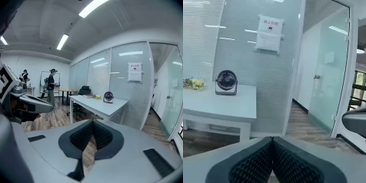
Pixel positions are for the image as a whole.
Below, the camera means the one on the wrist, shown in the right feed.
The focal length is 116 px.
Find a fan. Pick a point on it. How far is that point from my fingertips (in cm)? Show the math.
Where the fingertips would meet: at (279, 136), depth ≈ 11.0 cm
Fan: at (226, 82), depth ≈ 87.1 cm
Forward = object depth - fingertip depth = 87.1 - 11.0 = 76.1 cm
Right of the fingertips ≈ -35.8 cm
Down from the fingertips ≈ -5.5 cm
Straight-line distance = sqrt(forward^2 + right^2 + down^2) = sqrt(76.1^2 + (-35.8)^2 + (-5.5)^2) = 84.3 cm
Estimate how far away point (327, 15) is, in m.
2.238
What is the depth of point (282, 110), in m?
1.690
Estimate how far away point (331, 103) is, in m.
2.048
